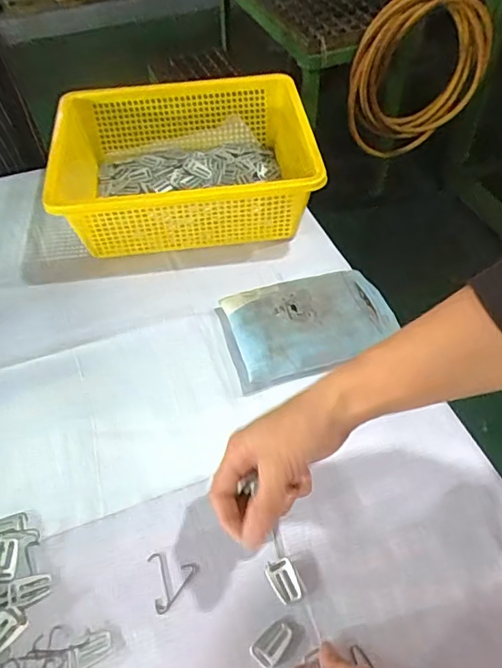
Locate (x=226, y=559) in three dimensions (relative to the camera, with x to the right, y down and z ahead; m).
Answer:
(-0.020, 0.180, 0.417)

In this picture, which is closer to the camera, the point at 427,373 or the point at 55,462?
the point at 427,373

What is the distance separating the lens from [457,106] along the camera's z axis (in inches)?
56.35

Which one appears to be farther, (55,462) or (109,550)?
(55,462)

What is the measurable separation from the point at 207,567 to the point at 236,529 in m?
0.077

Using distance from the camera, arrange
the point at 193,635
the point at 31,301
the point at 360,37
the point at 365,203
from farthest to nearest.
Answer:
the point at 365,203
the point at 360,37
the point at 31,301
the point at 193,635

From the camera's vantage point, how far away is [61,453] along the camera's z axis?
480 mm

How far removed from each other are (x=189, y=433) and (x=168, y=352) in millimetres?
101

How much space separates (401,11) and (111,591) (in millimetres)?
1331

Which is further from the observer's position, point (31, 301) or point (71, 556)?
point (31, 301)

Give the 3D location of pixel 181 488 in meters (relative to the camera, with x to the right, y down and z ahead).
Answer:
(-0.061, 0.134, 0.456)

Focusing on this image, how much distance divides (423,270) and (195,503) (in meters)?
1.683

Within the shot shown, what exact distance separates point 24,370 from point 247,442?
288 mm

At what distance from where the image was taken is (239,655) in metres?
0.378

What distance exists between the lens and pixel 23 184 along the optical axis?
0.738m

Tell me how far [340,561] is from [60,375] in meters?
0.318

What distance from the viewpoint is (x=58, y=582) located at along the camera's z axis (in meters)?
0.409

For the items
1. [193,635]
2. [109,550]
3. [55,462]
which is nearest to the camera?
[193,635]

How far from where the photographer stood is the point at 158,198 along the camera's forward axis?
54.8 centimetres

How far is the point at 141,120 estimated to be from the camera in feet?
2.363

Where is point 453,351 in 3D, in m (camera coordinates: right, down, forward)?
(0.126, 0.011, 0.325)

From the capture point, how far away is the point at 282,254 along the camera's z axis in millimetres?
640

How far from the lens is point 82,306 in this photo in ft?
1.933
